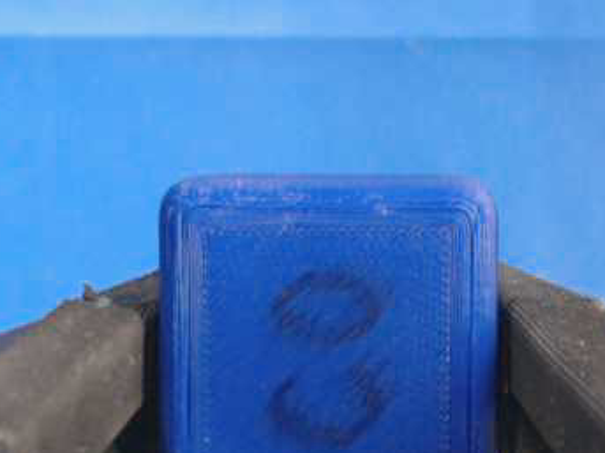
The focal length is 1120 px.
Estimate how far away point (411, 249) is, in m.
0.125
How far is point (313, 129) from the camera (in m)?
0.309
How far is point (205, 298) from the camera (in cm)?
12.6
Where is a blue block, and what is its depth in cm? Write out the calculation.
Location: (330, 348)
Endpoints: (159, 348), (496, 351)
Apparent size = √((496 − 159)² + (351 − 348)²) = 337 px
Real size ≈ 3.8 cm
Depth = focal length × real size / apparent size = 1120 × 3.8 / 337 = 12.6 cm
